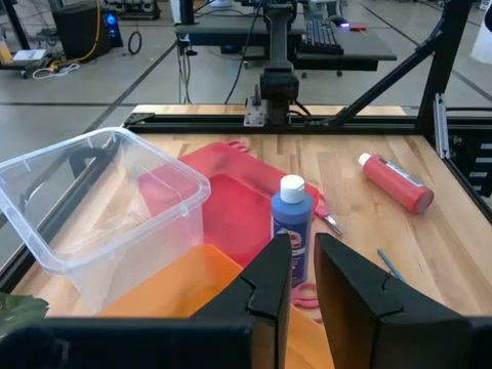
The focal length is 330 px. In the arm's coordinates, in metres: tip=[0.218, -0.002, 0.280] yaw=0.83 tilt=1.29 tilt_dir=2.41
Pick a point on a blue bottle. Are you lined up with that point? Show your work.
Blue bottle: pixel (292, 201)
Where the gripper would land if lowered straight down: below the image
Error right in the image ≈ 0.009 m
Error up in the image ≈ 0.217 m
Image right, in the arm's axes = (cos(yaw), sin(yaw)) = (cos(0.83), sin(0.83)) = (0.675, 0.738)
Image up, in the arm's axes = (-sin(yaw), cos(yaw)) = (-0.738, 0.675)
Move = error right · image right + error up · image up = 0.009 · (0.675, 0.738) + 0.217 · (-0.738, 0.675) = (-0.154, 0.153) m
Target = tip + move = (0.218, -0.002) + (-0.154, 0.153) = (0.064, 0.151) m
Length of the move = √((-0.154)² + 0.153²) = 0.217 m
Lined up (within 0.02 m)? 0.217 ≥ 0.02, so no
